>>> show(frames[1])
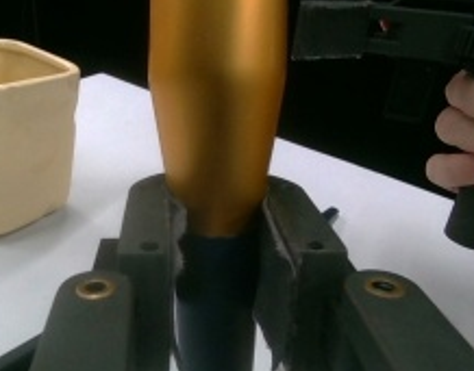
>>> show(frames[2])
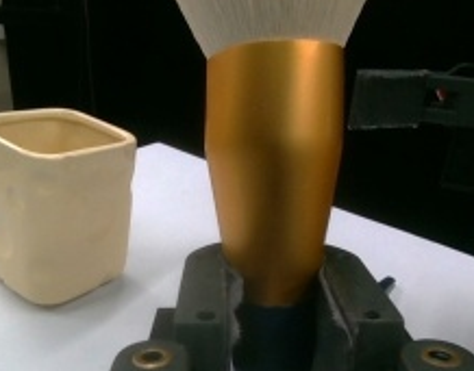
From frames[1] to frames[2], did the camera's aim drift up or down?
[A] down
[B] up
[B] up
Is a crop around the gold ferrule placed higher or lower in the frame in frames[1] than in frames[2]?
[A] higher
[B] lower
[A] higher
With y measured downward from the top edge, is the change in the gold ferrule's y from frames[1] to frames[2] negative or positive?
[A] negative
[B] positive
[B] positive
